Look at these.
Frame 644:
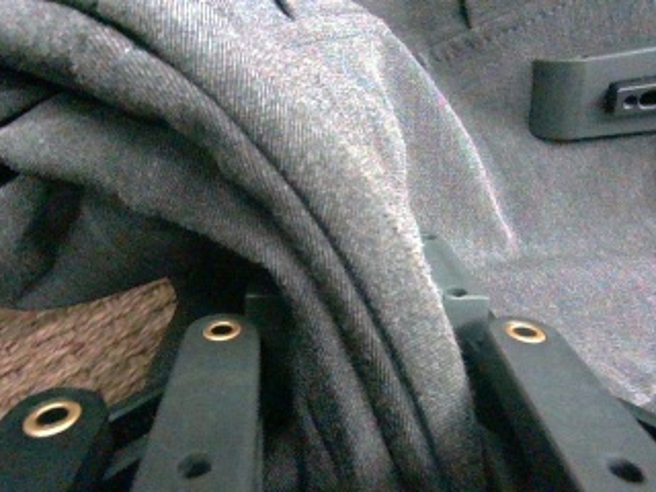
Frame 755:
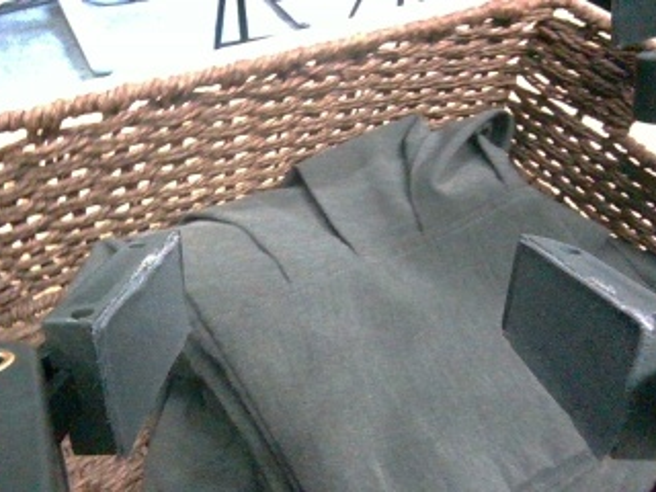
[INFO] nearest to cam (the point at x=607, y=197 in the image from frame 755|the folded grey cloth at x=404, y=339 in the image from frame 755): the folded grey cloth at x=404, y=339 in the image from frame 755
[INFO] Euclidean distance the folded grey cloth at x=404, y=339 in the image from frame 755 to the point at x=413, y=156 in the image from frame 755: 107 millimeters
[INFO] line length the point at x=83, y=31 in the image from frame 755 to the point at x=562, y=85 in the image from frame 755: 1622 millimeters
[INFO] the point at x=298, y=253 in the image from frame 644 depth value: 66 millimeters
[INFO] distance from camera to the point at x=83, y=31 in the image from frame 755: 1439 millimeters
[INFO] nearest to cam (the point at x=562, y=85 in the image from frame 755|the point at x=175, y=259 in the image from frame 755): the point at x=175, y=259 in the image from frame 755
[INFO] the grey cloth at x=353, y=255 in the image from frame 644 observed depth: 63 millimeters
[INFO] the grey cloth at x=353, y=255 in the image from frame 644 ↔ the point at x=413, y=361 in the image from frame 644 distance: 18 millimeters
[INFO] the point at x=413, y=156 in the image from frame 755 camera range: 257 millimeters
